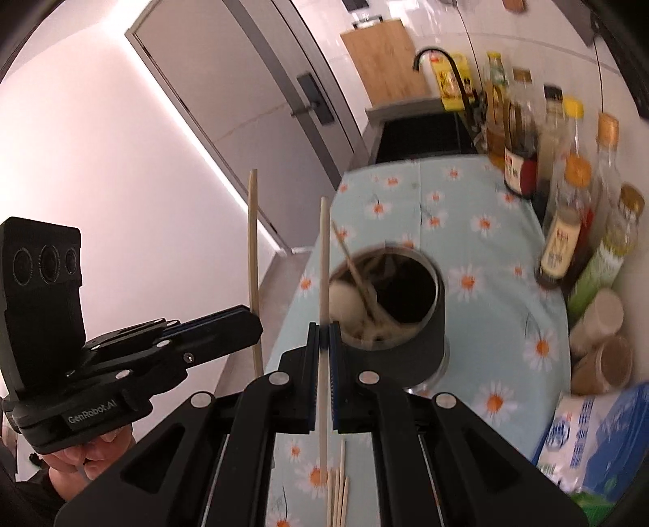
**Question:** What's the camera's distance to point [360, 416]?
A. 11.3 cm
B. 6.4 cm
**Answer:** B

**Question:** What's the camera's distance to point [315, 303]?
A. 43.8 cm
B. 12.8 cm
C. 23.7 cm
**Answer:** A

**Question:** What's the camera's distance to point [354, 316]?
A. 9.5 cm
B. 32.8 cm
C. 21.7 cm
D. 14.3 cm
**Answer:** C

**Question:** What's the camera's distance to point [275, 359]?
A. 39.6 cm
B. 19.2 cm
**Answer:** A

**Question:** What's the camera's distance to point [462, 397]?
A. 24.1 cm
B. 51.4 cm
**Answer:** A

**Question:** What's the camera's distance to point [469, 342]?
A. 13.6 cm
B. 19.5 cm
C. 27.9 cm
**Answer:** C

